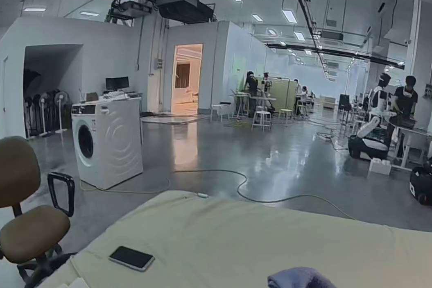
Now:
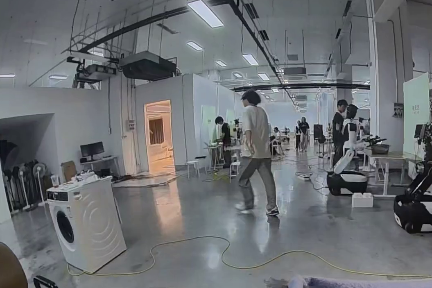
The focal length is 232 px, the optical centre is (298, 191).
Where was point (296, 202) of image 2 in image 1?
[315, 156]
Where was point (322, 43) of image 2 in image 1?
[363, 14]
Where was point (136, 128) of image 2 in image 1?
[164, 68]
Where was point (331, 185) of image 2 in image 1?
[352, 148]
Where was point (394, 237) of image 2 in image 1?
[406, 205]
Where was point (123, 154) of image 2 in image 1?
[148, 91]
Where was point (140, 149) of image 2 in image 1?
[165, 88]
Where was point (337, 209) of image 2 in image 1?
[354, 170]
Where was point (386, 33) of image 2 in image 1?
[429, 16]
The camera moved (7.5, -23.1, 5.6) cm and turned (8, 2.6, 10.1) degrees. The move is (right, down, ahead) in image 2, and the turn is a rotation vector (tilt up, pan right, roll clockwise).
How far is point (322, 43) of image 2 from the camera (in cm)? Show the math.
Same point in image 1: (363, 14)
Lens distortion: too large to triangulate
Estimated depth ≈ 620.4 cm
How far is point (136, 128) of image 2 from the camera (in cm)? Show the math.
Same point in image 1: (164, 68)
Lens distortion: too large to triangulate
Estimated depth ≈ 585.5 cm
